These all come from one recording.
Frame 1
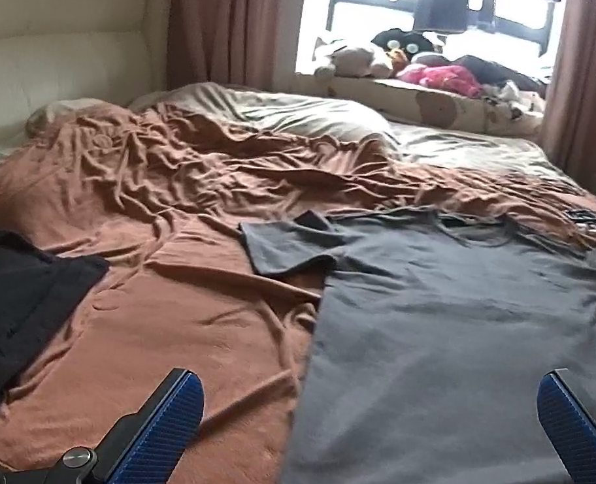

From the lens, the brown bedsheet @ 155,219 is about 73.9cm away.
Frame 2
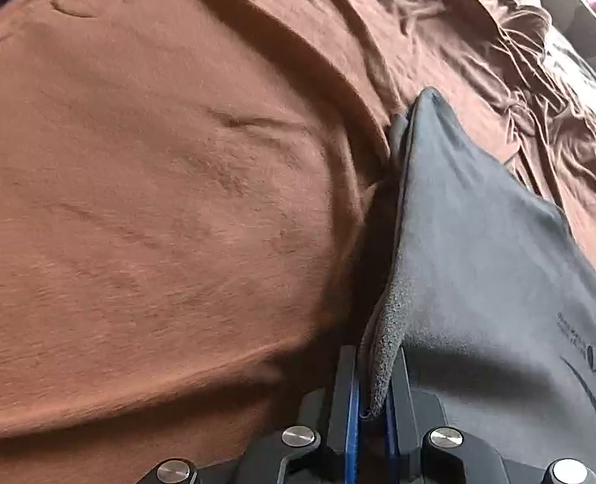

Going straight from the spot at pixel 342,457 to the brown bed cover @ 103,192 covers 15.7cm.
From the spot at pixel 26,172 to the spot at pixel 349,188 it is 18.4cm.
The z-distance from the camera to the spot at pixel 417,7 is 46.6cm.
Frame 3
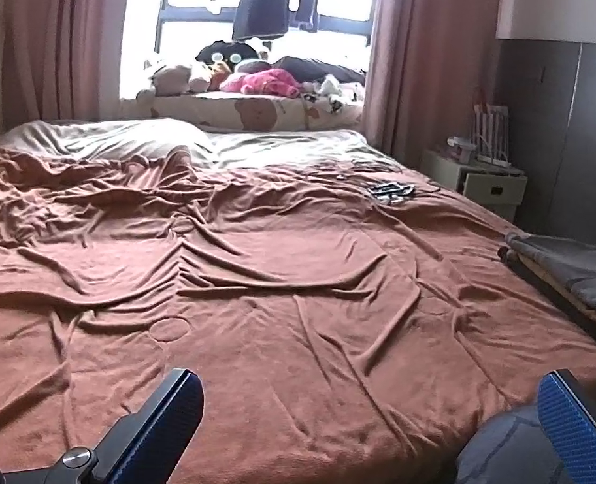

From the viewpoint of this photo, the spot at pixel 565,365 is 43.0cm away.
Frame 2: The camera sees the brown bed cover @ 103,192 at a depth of 17.3cm.
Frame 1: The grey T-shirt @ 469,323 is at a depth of 50.1cm.
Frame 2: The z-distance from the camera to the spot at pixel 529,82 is 52.7cm.
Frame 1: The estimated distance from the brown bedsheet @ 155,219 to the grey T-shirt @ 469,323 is 57.7cm.
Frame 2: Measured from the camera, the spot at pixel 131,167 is 18.6cm away.
